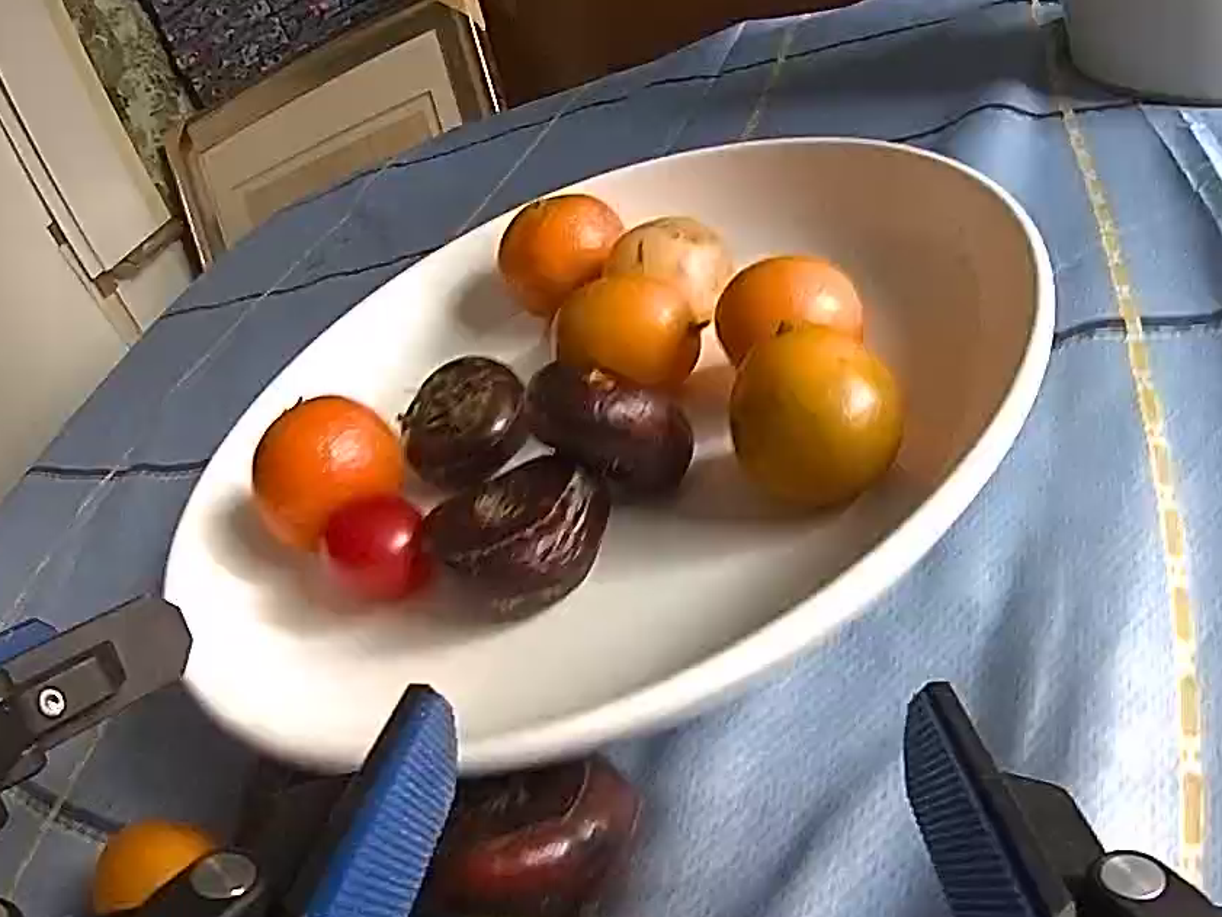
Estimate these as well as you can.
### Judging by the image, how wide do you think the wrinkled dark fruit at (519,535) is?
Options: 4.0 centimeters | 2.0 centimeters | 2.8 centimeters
4.0 centimeters

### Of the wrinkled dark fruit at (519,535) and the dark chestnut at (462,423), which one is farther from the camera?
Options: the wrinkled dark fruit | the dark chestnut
the dark chestnut

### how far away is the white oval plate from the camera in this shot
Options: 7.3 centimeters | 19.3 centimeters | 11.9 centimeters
19.3 centimeters

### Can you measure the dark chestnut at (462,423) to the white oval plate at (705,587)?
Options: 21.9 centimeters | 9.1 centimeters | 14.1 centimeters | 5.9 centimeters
9.1 centimeters

